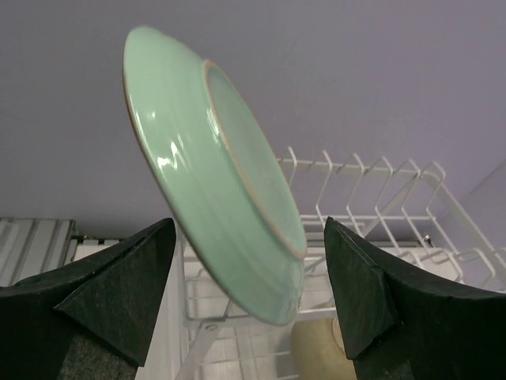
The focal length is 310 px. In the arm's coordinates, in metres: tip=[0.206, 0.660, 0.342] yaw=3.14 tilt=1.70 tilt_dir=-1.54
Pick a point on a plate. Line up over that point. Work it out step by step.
Plate: pixel (213, 182)
Where the gripper would land: (247, 226)
Offset right in the picture: about -0.020 m
Offset up in the picture: about -0.003 m
Picture right, in the arm's axes = (cos(yaw), sin(yaw)) = (cos(3.14), sin(3.14)) = (-1.000, 0.002)
Picture up, in the arm's axes = (-sin(yaw), cos(yaw)) = (-0.002, -1.000)
Move = offset right * picture right + offset up * picture up = -0.020 * (-1.000, 0.002) + (-0.003) * (-0.002, -1.000) = (0.020, 0.003) m
New position = tip + move = (0.206, 0.660) + (0.020, 0.003) = (0.226, 0.663) m
Length of the move = sqrt(0.020^2 + 0.003^2) = 0.02022 m
Already lined up (within 0.02 m)? 0.02022 >= 0.02, so no
